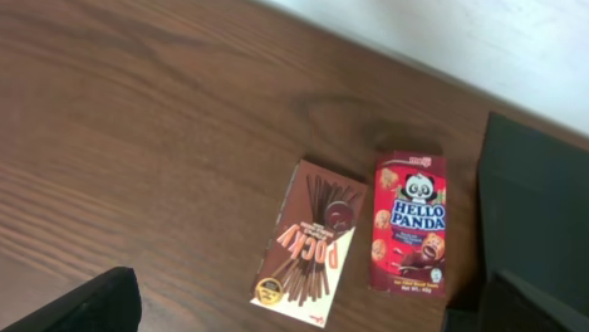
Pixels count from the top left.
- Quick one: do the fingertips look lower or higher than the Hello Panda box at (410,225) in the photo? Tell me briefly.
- In the photo, the fingertips appear lower than the Hello Panda box at (410,225).
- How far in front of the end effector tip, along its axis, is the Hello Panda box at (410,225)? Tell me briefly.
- 26.4 cm in the pointing direction.
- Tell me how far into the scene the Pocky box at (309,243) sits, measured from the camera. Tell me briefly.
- Around 40.6 cm.
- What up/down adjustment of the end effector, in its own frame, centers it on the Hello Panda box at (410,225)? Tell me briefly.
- The gripper should go 18.1 cm down.
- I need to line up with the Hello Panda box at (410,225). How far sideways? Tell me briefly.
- It's 10.4 cm right.
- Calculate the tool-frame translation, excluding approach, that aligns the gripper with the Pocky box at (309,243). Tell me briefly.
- You'd move 0.3 cm right and 19.3 cm down.
